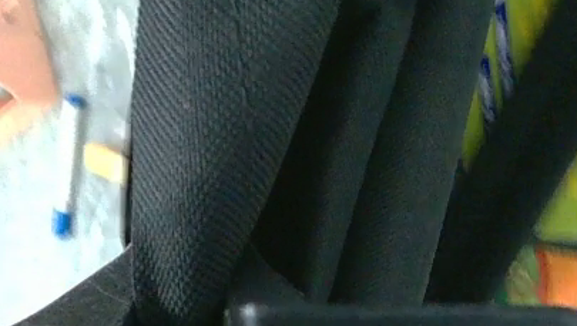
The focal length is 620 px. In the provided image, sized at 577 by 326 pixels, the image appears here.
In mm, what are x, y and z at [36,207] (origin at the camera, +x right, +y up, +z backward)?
(-267, -47, -630)

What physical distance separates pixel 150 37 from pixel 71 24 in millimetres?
491

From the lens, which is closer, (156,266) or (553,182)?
(156,266)

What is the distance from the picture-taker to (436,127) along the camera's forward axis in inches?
4.78

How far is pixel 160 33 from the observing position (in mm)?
88

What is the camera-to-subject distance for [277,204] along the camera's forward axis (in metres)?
0.112

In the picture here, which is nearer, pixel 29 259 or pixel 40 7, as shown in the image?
pixel 40 7

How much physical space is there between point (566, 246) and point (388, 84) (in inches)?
7.43

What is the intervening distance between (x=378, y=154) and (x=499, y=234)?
169 mm

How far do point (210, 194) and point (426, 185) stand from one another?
5.2 centimetres

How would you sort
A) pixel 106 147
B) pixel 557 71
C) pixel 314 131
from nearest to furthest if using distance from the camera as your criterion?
pixel 314 131 → pixel 557 71 → pixel 106 147

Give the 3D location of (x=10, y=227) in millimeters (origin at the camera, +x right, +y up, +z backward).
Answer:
(-319, -74, -681)

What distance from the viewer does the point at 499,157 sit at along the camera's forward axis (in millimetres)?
266

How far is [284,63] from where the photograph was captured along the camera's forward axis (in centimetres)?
9.0

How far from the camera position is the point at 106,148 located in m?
0.507

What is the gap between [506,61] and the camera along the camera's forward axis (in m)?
0.265

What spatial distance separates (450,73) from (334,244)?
3.9 cm

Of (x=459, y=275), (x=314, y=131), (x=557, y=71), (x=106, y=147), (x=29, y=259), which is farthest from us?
(x=29, y=259)

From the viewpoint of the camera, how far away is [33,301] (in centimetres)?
8.3

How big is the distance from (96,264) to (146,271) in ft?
0.044

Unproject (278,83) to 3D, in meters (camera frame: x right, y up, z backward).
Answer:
(-0.002, 0.012, -0.090)

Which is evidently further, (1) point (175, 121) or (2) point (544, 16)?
(2) point (544, 16)

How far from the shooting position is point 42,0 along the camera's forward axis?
0.565m
